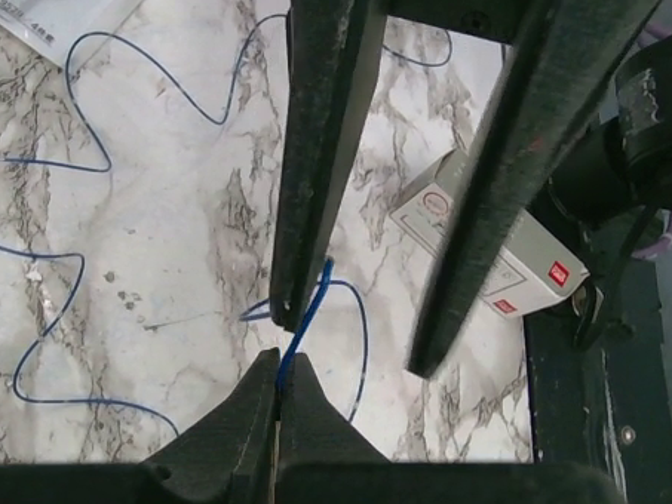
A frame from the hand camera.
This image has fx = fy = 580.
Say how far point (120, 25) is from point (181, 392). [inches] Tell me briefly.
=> Point (120, 25) and point (181, 392) are 8.9 inches apart.
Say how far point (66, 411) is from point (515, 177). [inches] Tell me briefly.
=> Point (66, 411) and point (515, 177) are 10.7 inches apart.
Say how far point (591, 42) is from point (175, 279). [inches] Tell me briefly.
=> Point (591, 42) and point (175, 279) are 11.0 inches apart.
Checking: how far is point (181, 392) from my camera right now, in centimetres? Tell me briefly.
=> In camera coordinates, point (181, 392) has a depth of 30.6 centimetres.
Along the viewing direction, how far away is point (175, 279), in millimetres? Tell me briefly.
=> The camera is separated from point (175, 279) by 324 millimetres.
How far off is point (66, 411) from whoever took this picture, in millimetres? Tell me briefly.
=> Point (66, 411) appears at a camera distance of 281 millimetres.
